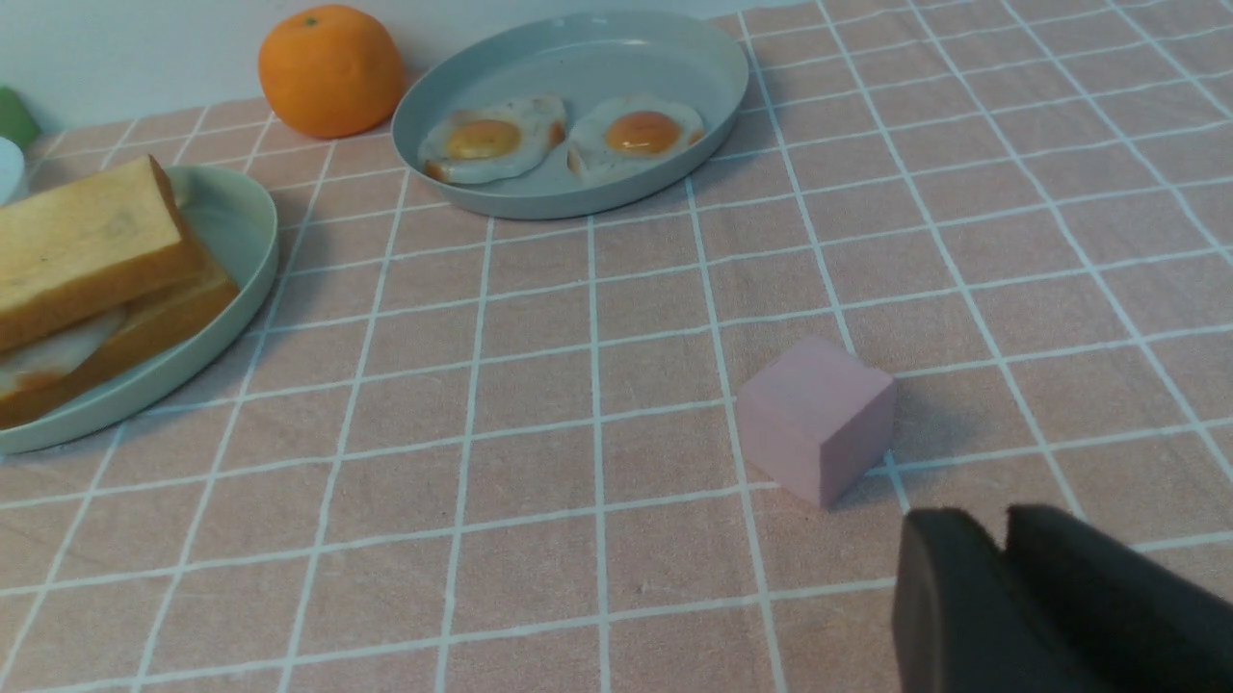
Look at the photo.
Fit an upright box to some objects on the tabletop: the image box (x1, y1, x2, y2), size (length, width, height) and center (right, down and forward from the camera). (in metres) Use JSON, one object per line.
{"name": "pink cube", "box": [735, 336, 896, 508], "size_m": [0.035, 0.034, 0.037], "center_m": [0.062, 0.027, 0.268]}

